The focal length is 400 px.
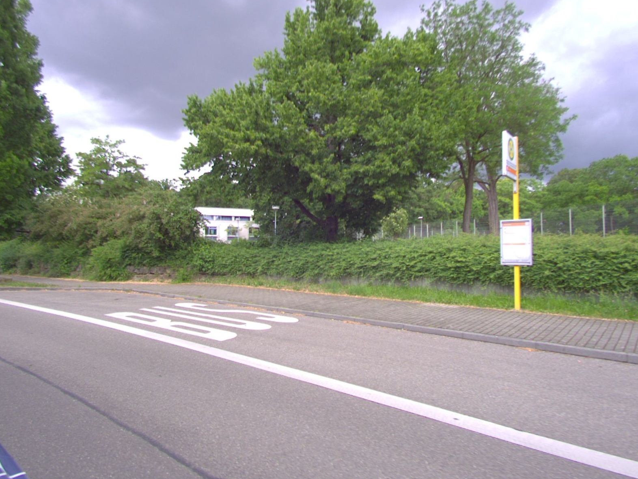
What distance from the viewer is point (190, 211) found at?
15665mm

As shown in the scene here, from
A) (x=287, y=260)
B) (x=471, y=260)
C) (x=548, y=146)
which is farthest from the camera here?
(x=548, y=146)

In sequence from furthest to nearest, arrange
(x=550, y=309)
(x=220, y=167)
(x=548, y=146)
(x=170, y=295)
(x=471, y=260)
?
(x=548, y=146) > (x=220, y=167) > (x=170, y=295) > (x=471, y=260) > (x=550, y=309)

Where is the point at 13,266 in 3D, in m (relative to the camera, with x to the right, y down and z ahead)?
(-15.67, 1.36, 20.24)

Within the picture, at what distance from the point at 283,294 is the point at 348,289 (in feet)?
5.84

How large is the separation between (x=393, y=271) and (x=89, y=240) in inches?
531

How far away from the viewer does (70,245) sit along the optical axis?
59.1 feet

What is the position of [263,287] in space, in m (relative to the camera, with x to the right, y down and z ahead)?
(-1.75, 1.46, 12.74)

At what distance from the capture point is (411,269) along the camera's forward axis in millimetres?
11049

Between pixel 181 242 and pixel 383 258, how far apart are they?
7.79 m

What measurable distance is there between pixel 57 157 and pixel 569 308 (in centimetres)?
3188

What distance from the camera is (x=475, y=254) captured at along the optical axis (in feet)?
33.4

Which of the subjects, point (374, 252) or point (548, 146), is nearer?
point (374, 252)

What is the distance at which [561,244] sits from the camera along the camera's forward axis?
30.2 feet

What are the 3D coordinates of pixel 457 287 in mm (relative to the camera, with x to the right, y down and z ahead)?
(3441, 1164, 10185)

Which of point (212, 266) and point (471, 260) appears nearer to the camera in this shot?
point (471, 260)

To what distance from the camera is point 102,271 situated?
15406mm

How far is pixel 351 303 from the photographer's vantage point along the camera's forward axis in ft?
30.5

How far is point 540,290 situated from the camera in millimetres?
8990

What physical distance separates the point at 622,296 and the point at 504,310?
2104 millimetres

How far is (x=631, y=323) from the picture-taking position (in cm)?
670

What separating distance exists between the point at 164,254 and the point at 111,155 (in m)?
45.9

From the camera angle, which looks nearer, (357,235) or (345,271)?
(345,271)
